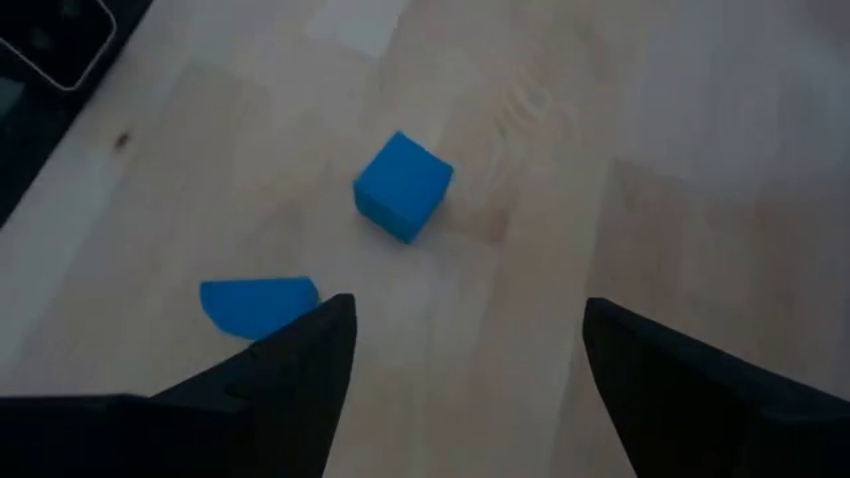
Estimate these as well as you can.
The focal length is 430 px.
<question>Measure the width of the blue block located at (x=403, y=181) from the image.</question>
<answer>roughly 3.1cm</answer>
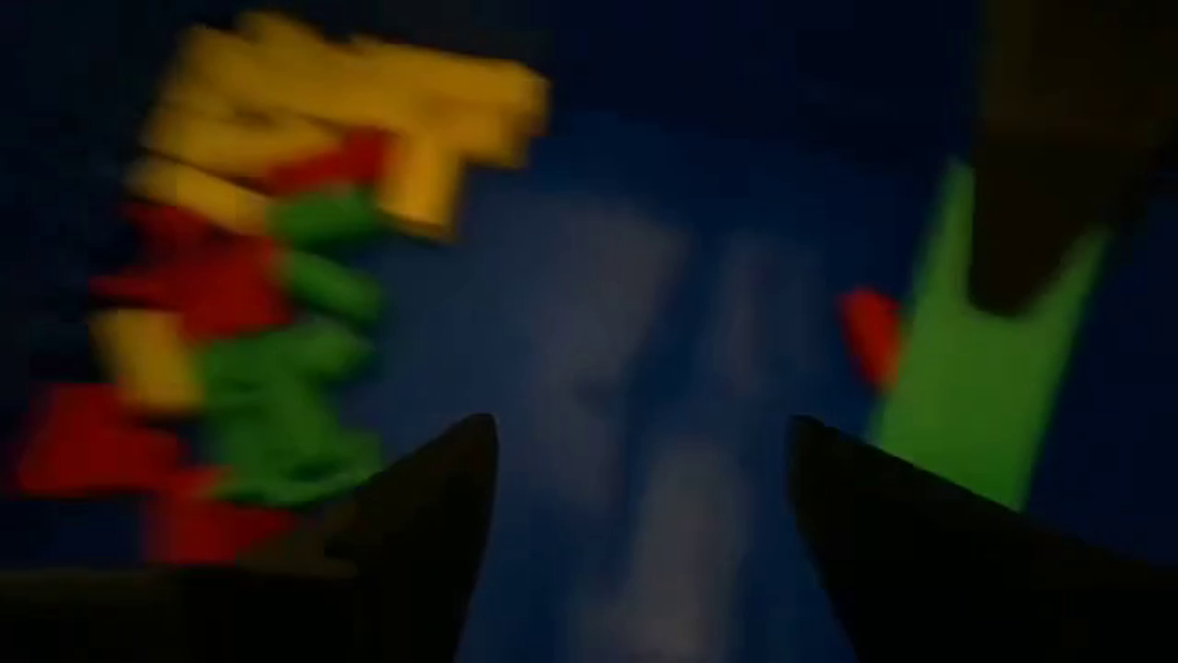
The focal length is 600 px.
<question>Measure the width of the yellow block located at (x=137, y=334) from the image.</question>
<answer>roughly 4.9cm</answer>
